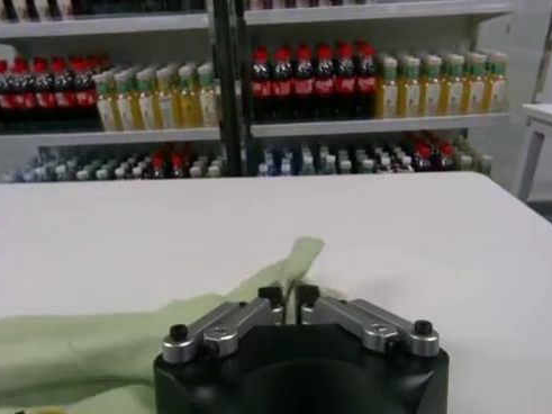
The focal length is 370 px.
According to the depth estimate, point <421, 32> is 1.48 metres from the camera.
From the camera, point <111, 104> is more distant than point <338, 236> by 0.87 metres.
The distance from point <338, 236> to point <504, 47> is 1.27 metres.
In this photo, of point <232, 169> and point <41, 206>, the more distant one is point <232, 169>.
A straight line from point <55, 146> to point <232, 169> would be 0.93 metres long.
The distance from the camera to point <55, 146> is 1.65 metres.
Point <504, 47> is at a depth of 1.29 metres.
